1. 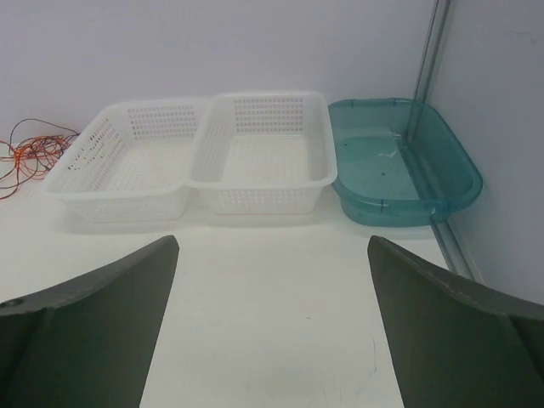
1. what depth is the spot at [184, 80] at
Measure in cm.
77.3 cm
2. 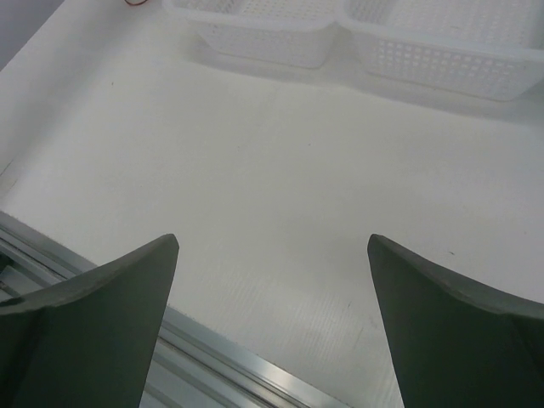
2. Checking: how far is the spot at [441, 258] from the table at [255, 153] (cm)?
26.1 cm
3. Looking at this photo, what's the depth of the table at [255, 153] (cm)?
45.3 cm
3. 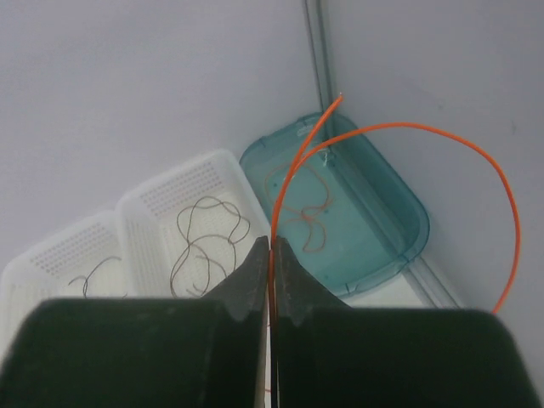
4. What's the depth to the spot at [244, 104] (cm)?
63.9 cm
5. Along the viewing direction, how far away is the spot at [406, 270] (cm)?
59.4 cm
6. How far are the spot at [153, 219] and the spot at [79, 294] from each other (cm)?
22.9 cm
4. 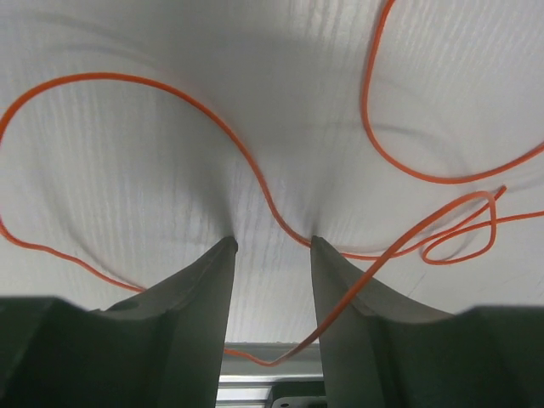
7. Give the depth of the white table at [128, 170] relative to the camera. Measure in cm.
12.7 cm
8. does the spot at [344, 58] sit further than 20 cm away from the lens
no
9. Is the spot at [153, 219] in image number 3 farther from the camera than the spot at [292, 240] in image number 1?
yes
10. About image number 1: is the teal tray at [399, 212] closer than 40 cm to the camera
no
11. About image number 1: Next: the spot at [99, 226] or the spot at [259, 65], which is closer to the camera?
the spot at [99, 226]
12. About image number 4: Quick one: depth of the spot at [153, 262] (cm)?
15.9 cm
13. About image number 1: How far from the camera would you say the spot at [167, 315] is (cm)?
49.0 cm
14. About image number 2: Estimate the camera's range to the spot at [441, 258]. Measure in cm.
34.8 cm
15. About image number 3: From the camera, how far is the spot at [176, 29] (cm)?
48.9 cm
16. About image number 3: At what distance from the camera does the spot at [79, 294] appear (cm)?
71.6 cm
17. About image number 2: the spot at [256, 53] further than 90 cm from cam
no
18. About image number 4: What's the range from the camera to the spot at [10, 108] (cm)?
10.8 cm
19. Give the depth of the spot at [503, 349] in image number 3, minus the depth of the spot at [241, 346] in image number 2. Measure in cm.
-32.6 cm
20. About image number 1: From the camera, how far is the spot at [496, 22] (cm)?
50.2 cm
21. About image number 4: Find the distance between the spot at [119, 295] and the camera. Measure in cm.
17.1 cm
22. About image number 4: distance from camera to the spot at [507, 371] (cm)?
2.9 cm
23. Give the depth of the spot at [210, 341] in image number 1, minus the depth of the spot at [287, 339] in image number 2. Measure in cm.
10.8 cm
